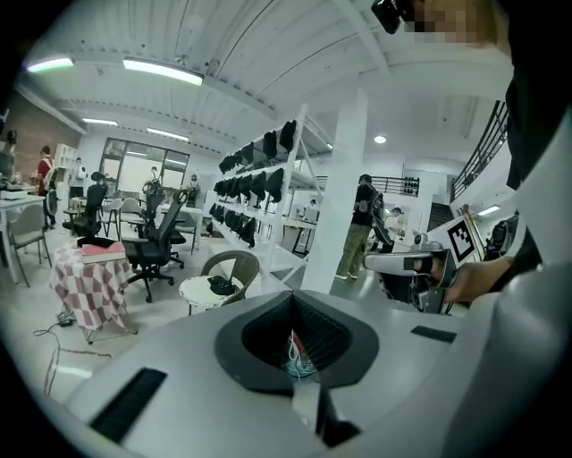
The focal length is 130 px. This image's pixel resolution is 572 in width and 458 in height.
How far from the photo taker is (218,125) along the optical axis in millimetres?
2447

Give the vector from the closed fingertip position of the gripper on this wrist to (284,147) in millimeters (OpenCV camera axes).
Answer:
(-25, -656, 809)

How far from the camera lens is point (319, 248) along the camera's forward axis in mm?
1191

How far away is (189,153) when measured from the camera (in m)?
3.22

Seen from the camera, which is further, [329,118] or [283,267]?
[329,118]

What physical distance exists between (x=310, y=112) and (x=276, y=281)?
255.4 cm

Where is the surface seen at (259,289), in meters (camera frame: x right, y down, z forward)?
(-0.295, 0.662, 1.376)

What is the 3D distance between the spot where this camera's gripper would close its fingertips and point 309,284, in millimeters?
1228

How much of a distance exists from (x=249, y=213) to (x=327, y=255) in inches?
31.25

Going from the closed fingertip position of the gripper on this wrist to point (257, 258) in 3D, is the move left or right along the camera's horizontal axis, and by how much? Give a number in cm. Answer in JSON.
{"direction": "left", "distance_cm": 24.8}

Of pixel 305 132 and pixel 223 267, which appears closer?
pixel 305 132

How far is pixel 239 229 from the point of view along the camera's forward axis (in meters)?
1.18

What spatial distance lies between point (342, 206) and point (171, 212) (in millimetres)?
1597

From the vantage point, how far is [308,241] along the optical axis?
3.22m

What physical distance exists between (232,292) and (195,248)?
6.178 ft

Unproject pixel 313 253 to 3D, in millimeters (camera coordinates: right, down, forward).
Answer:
(243, 235, 1224)

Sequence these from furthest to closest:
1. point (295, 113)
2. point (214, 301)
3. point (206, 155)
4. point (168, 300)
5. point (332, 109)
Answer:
point (206, 155), point (295, 113), point (332, 109), point (168, 300), point (214, 301)

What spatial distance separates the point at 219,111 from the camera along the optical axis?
76.60 inches

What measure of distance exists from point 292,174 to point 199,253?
2.11 m

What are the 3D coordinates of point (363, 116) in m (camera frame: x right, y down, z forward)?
(0.777, -1.135, 1.036)

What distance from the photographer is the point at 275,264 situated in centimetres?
119.2

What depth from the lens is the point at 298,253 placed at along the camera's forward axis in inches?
109.40

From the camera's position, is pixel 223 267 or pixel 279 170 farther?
pixel 223 267

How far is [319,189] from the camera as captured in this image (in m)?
1.19

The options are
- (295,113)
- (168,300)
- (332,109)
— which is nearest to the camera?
(168,300)

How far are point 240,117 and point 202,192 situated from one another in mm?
2371

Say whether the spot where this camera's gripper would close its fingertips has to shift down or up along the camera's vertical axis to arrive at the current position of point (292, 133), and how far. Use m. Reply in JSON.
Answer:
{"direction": "up", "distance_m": 0.754}
